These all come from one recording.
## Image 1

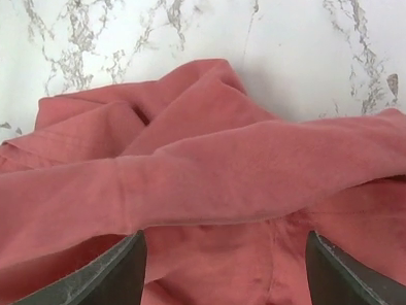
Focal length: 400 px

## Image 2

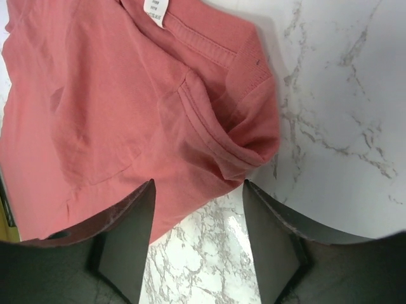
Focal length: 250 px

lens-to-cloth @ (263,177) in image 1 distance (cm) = 19
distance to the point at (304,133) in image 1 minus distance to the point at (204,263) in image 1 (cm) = -9
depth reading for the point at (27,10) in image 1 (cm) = 44
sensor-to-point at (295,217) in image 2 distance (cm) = 9
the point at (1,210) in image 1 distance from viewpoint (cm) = 19
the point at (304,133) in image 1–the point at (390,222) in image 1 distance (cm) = 9
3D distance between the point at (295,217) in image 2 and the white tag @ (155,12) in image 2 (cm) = 17
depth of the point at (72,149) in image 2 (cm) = 27
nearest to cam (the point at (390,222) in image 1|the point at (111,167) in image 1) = point at (111,167) in image 1
